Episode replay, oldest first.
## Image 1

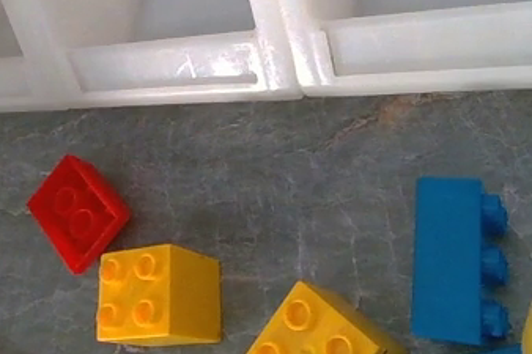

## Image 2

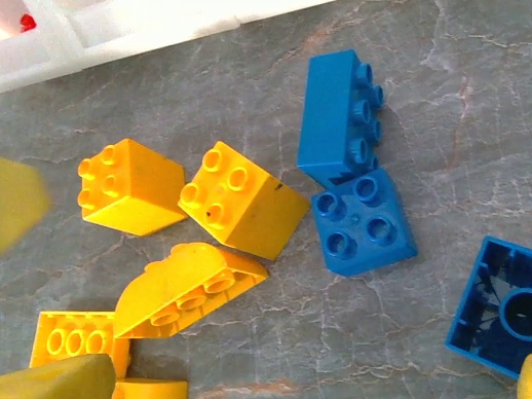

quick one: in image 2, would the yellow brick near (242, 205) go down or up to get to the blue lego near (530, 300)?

down

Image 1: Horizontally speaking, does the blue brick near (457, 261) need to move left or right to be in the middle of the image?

left

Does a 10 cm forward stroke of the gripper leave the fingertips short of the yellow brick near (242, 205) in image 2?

no

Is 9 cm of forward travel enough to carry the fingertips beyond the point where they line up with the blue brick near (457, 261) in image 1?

yes

